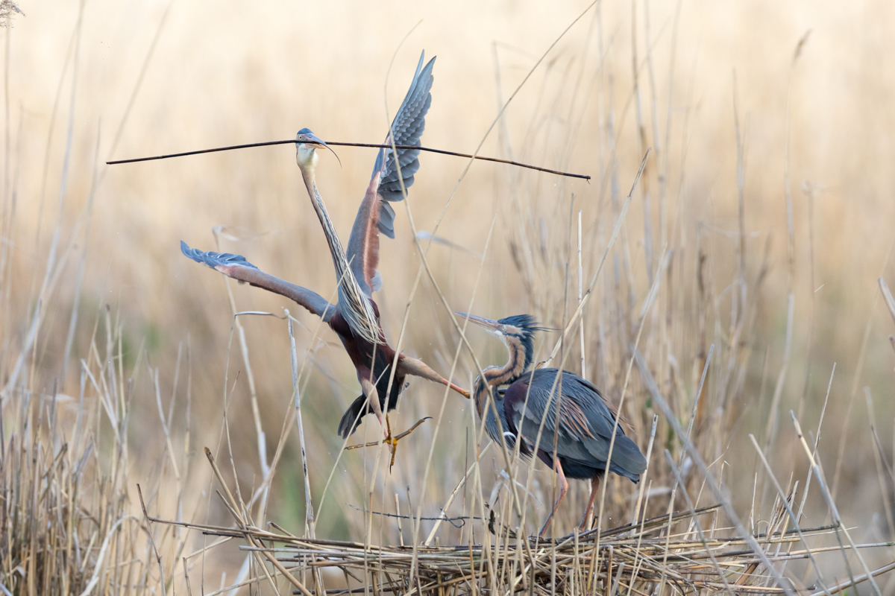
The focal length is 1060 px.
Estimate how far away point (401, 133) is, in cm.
258.8
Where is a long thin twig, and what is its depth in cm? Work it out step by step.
Pixel: (367, 146)
Opposite edges: (106, 164), (589, 178)
Span in pixels = sqrt((589 - 106)**2 + (178 - 164)**2) = 483 px
True span ~ 107.0 cm
Depth = focal length * true span / span in pixels = 1060 * 107.0 / 483 = 234.8 cm
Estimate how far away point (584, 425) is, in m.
2.766
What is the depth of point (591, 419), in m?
2.781
